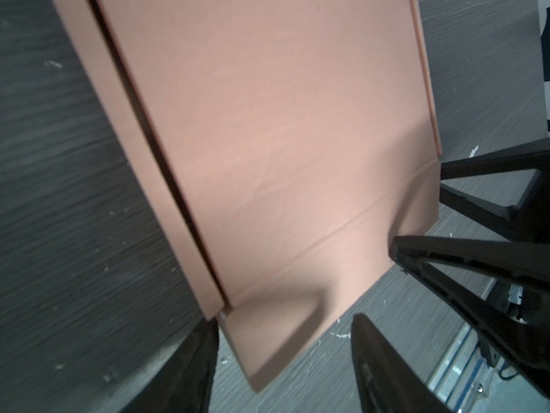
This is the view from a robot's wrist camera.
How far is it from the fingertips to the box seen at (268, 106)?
8.2 cm in a straight line.
